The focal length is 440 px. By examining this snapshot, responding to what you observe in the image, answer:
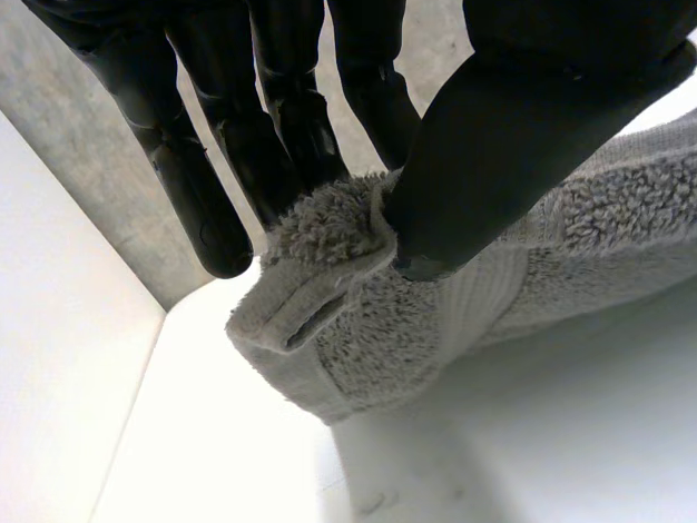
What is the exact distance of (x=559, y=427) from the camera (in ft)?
0.83

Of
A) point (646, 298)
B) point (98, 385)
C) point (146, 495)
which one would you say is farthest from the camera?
point (98, 385)

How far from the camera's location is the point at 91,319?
1.892 ft

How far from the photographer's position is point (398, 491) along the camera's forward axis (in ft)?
0.90

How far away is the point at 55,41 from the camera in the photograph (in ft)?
2.04

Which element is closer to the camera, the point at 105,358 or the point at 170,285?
the point at 105,358

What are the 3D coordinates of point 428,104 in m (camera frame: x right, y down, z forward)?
(0.139, -0.275, 0.761)

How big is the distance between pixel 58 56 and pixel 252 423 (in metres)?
0.60

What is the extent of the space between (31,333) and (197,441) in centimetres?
22.1

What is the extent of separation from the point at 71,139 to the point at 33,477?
0.50 metres

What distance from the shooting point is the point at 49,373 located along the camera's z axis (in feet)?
1.51

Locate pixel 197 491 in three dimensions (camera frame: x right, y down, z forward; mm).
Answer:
(-128, 196, 369)

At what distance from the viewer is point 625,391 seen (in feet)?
0.83

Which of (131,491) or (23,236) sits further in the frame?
(23,236)

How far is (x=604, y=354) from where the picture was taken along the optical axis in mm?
277

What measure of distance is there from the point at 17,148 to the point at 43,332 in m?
0.30

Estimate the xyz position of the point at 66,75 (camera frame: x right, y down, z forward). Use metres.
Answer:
(-0.413, -0.274, 0.637)

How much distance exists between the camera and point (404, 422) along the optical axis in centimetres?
31.1

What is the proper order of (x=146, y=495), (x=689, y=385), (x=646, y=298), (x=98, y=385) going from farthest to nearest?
(x=98, y=385) → (x=146, y=495) → (x=646, y=298) → (x=689, y=385)

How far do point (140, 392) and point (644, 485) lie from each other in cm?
55.7

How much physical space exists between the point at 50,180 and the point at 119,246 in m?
0.14

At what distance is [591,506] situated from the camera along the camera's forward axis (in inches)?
8.43

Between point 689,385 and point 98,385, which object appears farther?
point 98,385
